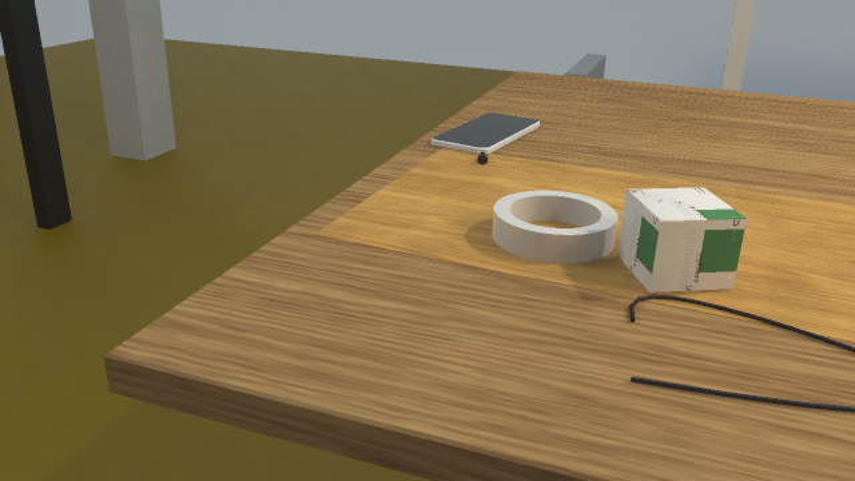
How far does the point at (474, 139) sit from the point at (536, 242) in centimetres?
31.5 centimetres
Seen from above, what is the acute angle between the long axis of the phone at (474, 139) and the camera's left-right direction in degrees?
59°
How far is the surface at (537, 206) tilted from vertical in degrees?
0°
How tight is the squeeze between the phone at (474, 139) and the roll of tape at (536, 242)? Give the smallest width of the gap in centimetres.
18.6 centimetres
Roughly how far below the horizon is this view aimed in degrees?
23°
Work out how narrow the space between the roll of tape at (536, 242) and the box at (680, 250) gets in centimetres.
0.8 centimetres
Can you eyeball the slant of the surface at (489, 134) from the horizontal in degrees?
0°
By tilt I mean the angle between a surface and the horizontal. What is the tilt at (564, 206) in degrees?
90°
